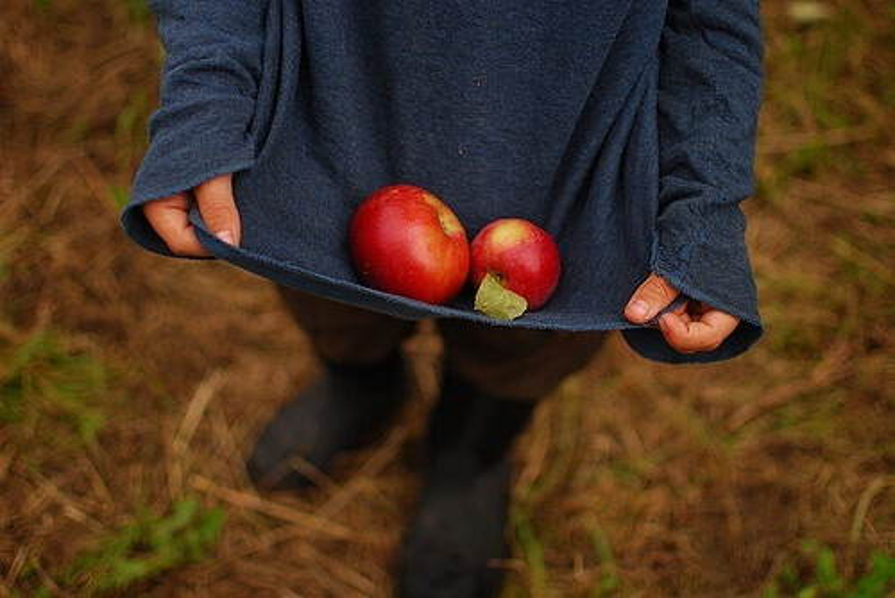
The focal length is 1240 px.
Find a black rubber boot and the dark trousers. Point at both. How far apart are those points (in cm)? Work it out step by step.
Black rubber boot: at (326, 421), depth: about 102.4 cm
Dark trousers: at (460, 344), depth: about 85.9 cm
Difference across the image: about 12.9 cm
Depth difference = 102.4 - 85.9 = 16.5 cm
Total distance = sqrt(difference across the image^2 + depth difference^2) = sqrt(12.9^2 + 16.5^2) = 20.9 cm
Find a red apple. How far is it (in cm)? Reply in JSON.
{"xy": [409, 244], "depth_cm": 73.8}
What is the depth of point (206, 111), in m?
0.670
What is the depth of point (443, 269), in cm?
75.4
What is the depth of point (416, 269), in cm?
74.8
